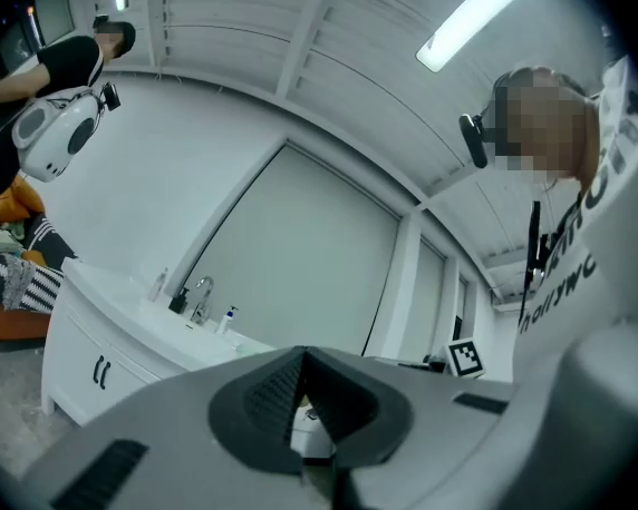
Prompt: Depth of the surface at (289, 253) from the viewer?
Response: 129.0 cm

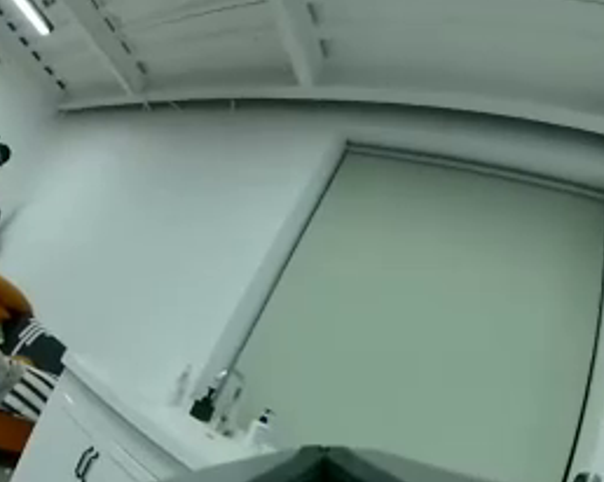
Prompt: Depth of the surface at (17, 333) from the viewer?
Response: 197.3 cm

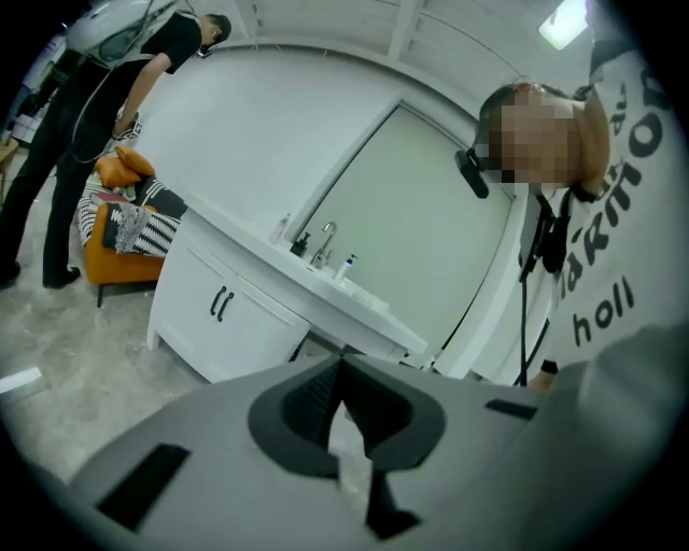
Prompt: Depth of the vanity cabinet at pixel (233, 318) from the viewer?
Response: 49.2 cm

